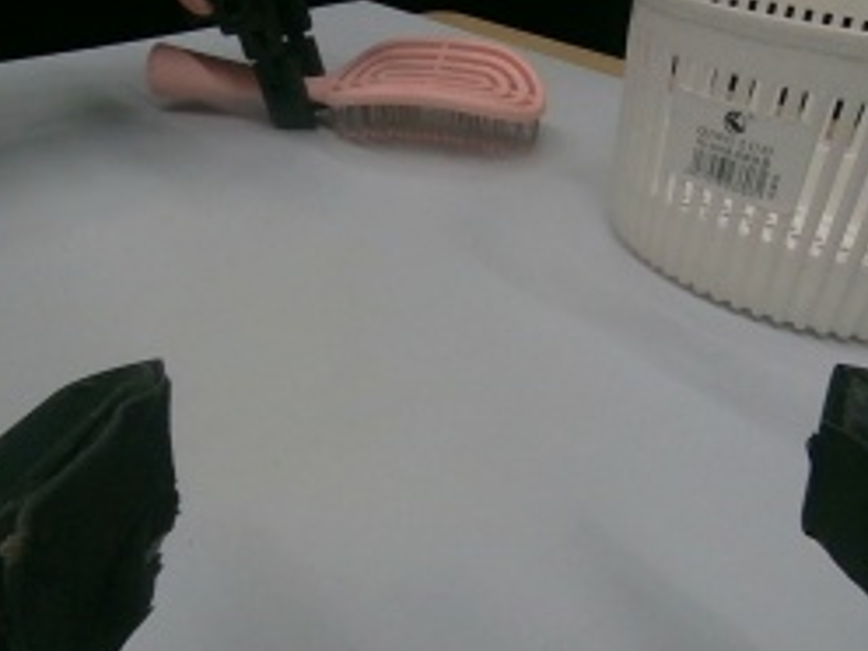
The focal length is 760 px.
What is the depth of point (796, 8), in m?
0.32
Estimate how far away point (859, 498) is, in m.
0.09
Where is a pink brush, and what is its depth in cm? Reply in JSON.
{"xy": [435, 89], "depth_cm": 38.7}
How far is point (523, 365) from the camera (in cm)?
25.3
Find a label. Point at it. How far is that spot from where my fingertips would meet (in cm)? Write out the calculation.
Where the fingertips would meet: pixel (472, 404), depth ≈ 11.2 cm
Label: pixel (740, 152), depth ≈ 24.6 cm
Forward = object depth - fingertip depth = 24.6 - 11.2 = 13.4 cm
Right of the fingertips ≈ 9.8 cm
Down from the fingertips ≈ -7.4 cm
Distance = √(forward² + right² + down²) = √(13.4² + 9.8² + (-7.4)²) = 18.2 cm
